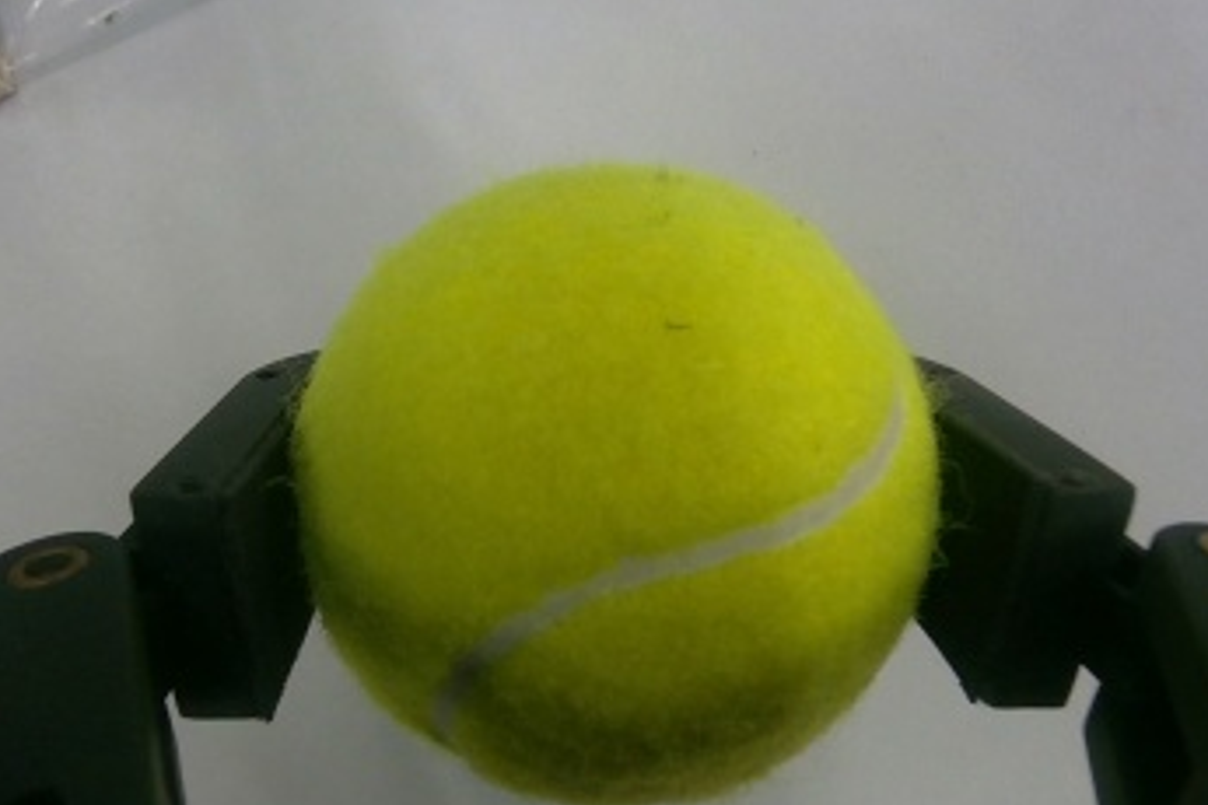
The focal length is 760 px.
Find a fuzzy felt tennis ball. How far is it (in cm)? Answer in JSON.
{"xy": [618, 488], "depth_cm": 6.4}
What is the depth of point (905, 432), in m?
0.07
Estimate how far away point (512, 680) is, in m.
0.07
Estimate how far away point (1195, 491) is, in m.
0.15
